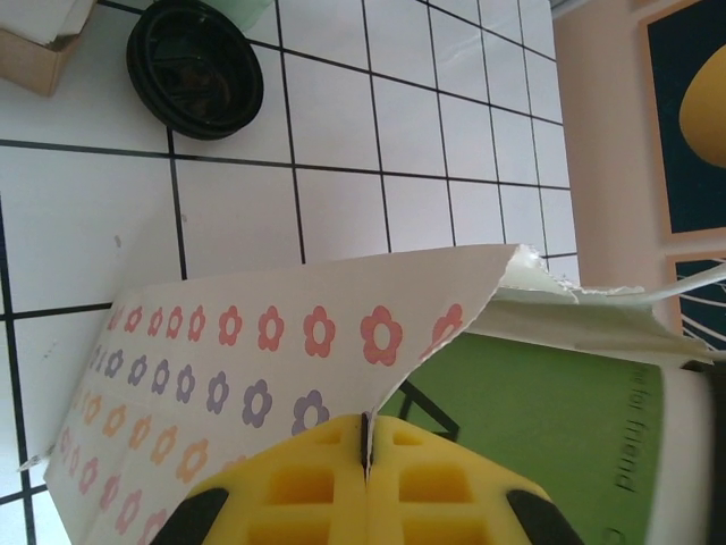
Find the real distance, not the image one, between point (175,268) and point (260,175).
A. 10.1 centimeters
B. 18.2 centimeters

A

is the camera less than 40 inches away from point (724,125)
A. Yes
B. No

A

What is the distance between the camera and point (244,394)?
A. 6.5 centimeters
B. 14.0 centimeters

B

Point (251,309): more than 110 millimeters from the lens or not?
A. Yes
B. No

A

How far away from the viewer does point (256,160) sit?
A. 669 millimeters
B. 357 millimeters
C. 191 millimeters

B

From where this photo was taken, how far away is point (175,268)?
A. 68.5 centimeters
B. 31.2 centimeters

B

